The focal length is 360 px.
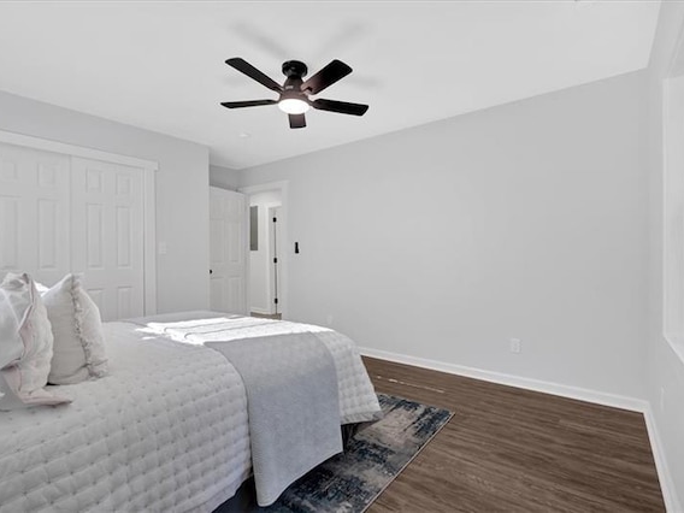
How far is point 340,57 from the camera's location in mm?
2405

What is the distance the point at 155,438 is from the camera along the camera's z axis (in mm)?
1187

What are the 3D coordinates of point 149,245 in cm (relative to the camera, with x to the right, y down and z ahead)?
(-200, -12, 368)

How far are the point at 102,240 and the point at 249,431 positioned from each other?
282 cm

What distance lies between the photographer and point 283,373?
5.44 feet

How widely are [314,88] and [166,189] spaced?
230 centimetres

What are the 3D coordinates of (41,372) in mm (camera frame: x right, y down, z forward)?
(-981, 379, 1142)

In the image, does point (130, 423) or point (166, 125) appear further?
point (166, 125)

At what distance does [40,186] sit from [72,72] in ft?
3.51

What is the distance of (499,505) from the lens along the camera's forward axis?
5.49ft

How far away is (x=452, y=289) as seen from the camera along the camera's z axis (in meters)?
3.53

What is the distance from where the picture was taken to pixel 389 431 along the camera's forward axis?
91.1 inches

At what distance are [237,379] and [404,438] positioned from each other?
49.0 inches

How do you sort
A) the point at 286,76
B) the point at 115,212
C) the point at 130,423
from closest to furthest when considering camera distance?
the point at 130,423, the point at 286,76, the point at 115,212

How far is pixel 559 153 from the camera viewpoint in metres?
2.97

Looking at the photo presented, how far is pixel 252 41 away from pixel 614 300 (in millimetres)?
3121

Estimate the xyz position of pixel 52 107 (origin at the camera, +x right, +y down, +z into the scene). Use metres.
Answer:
(-2.50, -1.28, 3.02)

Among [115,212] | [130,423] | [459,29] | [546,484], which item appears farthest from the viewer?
[115,212]

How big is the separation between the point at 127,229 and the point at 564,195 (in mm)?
3975

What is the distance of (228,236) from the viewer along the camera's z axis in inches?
200

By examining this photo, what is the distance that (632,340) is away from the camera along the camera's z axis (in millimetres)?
2694

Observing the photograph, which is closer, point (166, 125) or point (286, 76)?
point (286, 76)
